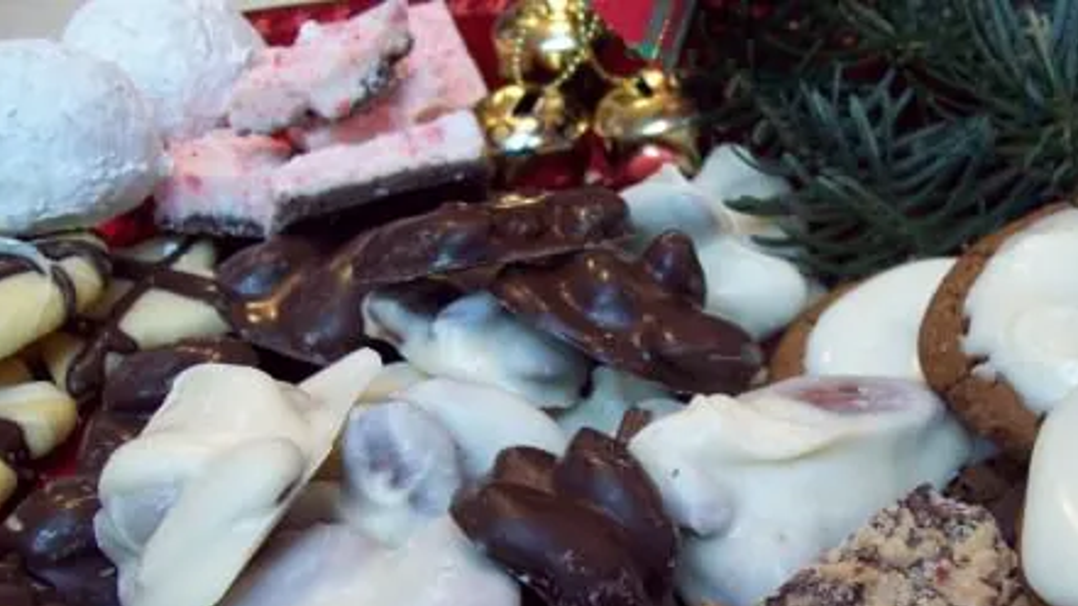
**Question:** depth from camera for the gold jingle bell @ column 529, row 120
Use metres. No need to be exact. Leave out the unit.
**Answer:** 0.41

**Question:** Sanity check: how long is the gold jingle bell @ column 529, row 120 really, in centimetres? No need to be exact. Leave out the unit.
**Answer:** 2

